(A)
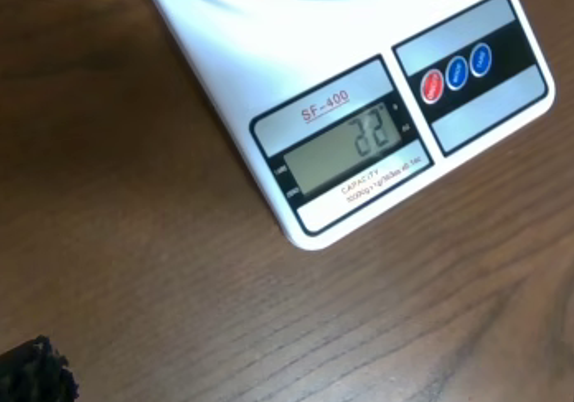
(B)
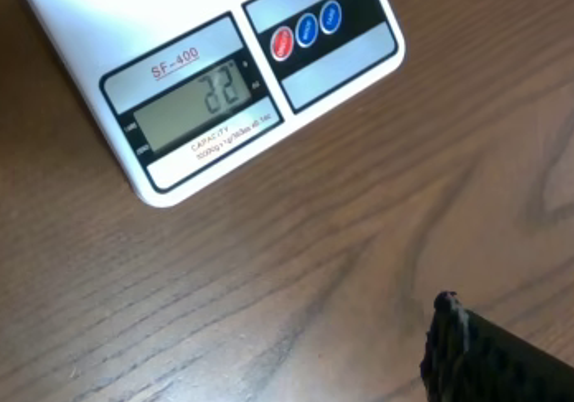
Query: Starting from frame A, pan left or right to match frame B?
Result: Right.
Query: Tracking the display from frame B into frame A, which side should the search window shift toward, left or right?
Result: Right.
